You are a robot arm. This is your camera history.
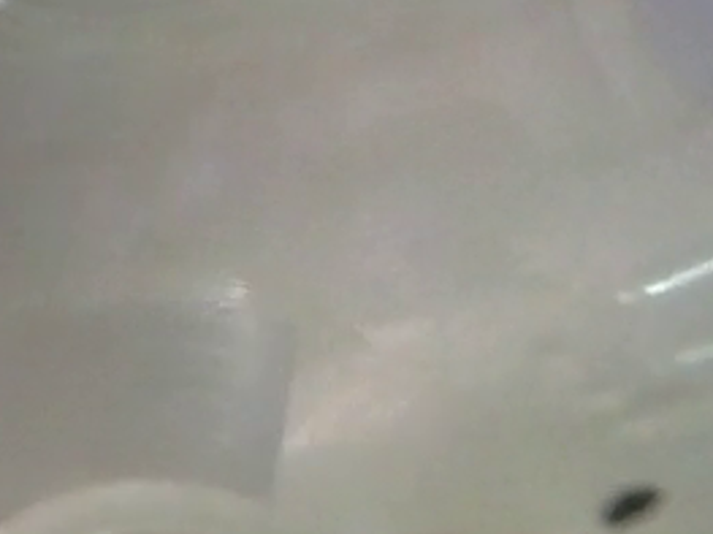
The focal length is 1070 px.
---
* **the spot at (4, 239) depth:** 14.0 centimetres
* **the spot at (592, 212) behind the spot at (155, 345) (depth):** 2.7 centimetres
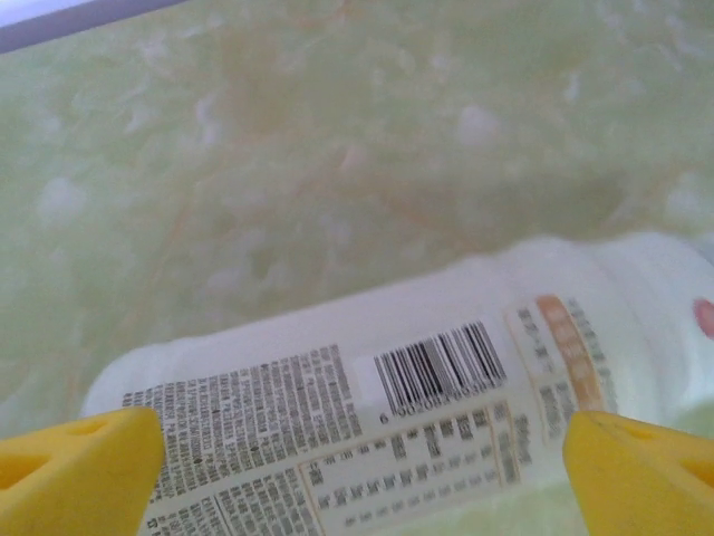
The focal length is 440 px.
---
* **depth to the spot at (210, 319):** 17.1 centimetres
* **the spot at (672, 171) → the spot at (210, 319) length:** 20.5 centimetres
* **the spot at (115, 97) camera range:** 20.1 centimetres
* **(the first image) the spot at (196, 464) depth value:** 14.9 centimetres
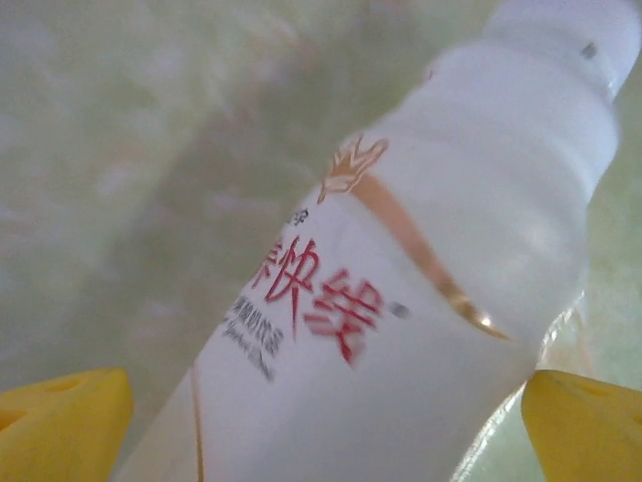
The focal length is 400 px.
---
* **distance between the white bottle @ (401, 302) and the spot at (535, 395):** 4.3 centimetres
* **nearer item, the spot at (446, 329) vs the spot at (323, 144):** The spot at (446, 329)
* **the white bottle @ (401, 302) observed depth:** 7.0 centimetres
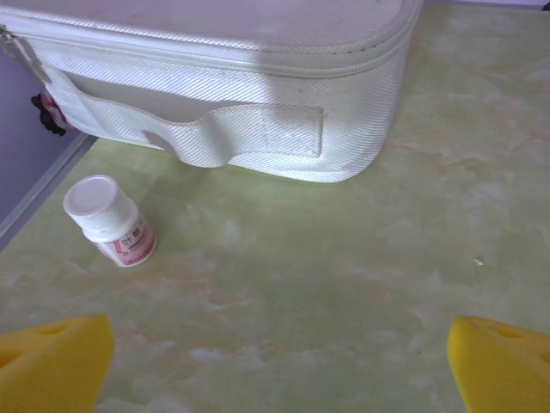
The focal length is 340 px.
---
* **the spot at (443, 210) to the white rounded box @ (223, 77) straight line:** 14.5 centimetres
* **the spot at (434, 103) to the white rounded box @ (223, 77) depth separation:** 9.5 centimetres
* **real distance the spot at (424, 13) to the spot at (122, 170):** 32.4 centimetres
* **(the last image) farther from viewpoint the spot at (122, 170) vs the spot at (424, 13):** The spot at (424, 13)
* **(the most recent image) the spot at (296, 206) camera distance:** 20.8 centimetres
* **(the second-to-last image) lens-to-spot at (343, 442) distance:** 6.7 centimetres
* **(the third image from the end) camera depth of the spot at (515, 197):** 18.6 centimetres
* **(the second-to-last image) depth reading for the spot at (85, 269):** 12.2 centimetres
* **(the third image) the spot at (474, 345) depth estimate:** 6.9 centimetres
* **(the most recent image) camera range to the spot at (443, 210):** 19.9 centimetres
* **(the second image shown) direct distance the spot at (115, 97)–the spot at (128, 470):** 17.9 centimetres
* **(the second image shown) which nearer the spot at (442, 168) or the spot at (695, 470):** The spot at (695, 470)
